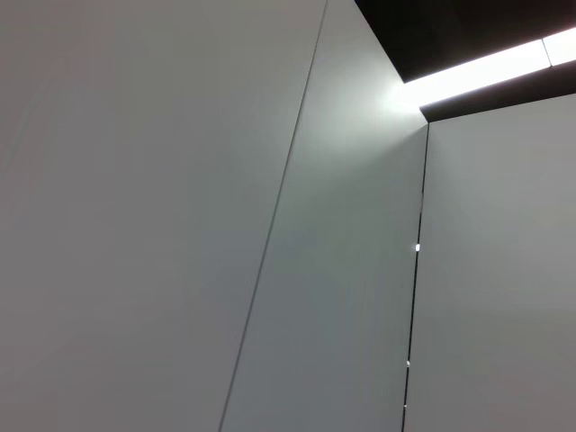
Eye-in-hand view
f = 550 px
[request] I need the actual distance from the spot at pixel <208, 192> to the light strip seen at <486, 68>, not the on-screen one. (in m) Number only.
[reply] 2.495
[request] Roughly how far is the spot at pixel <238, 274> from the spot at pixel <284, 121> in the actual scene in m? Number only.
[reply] 0.217
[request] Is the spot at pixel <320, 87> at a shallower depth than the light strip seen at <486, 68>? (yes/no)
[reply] Yes.
